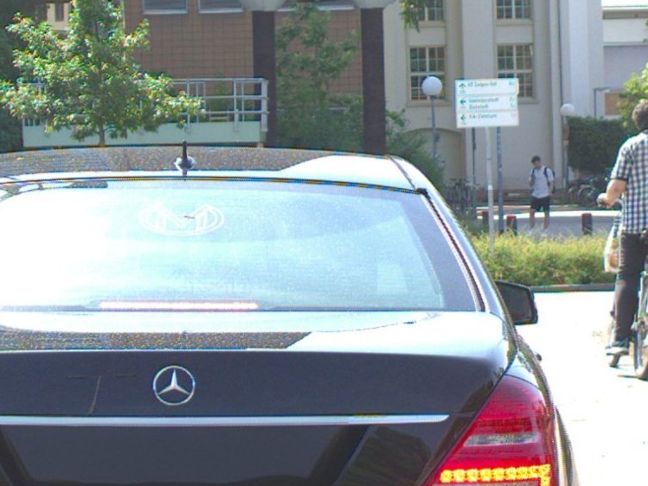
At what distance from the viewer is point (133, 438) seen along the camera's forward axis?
603cm

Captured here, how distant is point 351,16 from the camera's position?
74153mm

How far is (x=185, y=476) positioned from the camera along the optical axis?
604 cm

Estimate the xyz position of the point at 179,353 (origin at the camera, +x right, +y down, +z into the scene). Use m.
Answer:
(-0.30, 0.22, 6.09)

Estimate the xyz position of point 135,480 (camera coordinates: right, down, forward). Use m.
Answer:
(-0.39, 0.48, 6.08)

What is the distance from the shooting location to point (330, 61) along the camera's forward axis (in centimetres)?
7374

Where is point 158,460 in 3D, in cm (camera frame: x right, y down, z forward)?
(-34, 44, 606)

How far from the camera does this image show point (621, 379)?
20.2 m

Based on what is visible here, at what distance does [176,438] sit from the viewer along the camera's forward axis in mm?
6042

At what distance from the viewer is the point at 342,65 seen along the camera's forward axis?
247 feet

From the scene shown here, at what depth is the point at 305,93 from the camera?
70973 millimetres

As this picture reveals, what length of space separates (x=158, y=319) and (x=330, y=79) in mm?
64567

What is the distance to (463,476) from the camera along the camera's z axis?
6090mm

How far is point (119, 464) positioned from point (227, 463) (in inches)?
8.6
